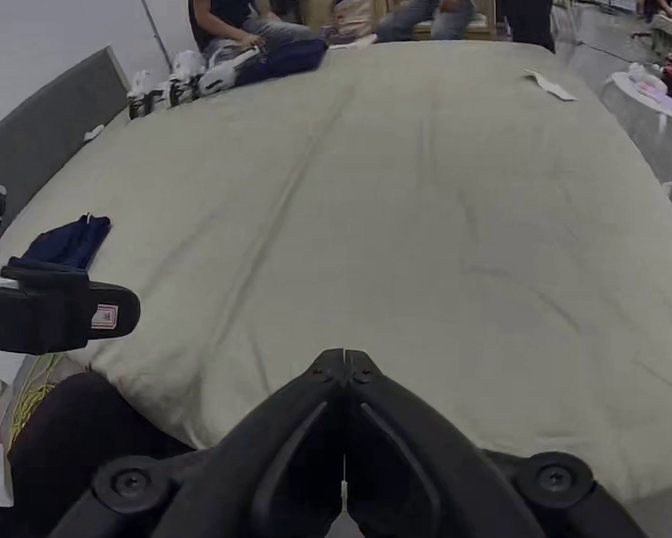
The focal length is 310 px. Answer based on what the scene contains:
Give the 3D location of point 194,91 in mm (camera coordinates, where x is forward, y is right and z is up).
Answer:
(918, -524, 628)

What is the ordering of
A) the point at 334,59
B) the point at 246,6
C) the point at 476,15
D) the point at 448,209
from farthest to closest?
the point at 246,6, the point at 476,15, the point at 334,59, the point at 448,209

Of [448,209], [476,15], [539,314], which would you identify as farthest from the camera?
[476,15]

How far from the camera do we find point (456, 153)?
414 millimetres

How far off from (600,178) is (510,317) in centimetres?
28.4

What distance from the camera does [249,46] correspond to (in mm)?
941

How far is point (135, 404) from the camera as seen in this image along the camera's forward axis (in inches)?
11.52

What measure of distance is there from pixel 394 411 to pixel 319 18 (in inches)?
87.57

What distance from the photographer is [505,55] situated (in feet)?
2.116

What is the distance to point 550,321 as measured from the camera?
244 millimetres

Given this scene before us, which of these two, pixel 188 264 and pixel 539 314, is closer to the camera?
pixel 539 314

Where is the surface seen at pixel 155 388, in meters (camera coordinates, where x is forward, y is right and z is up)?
(0.295, -0.199, -0.140)

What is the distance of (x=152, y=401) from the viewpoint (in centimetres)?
28.7

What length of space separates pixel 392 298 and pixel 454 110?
405 mm

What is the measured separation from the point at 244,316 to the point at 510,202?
13.47 inches

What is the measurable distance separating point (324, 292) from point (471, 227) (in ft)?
0.594

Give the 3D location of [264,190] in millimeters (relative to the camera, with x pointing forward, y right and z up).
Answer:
(453, -111, 118)

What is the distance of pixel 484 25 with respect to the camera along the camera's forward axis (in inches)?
38.98

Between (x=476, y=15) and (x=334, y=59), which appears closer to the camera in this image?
(x=334, y=59)

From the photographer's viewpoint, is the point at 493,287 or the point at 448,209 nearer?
the point at 493,287

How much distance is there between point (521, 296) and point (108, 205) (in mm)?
797

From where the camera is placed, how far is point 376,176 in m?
0.416

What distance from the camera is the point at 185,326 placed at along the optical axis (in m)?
0.336
